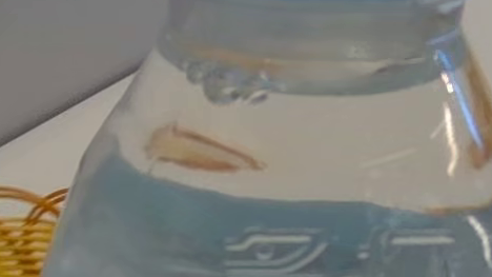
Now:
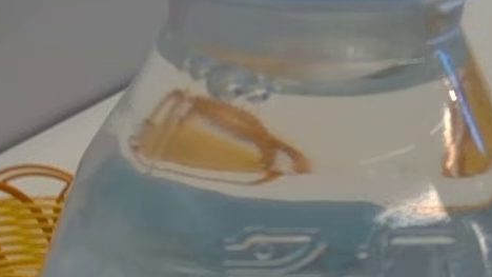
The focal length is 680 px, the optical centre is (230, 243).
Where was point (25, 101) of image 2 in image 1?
out of view
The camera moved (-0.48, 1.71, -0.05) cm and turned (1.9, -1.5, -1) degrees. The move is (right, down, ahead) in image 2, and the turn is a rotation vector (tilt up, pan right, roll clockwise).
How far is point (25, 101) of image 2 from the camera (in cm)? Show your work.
Match in image 1: out of view, so can't triangulate
Depth ≈ 38.1 cm
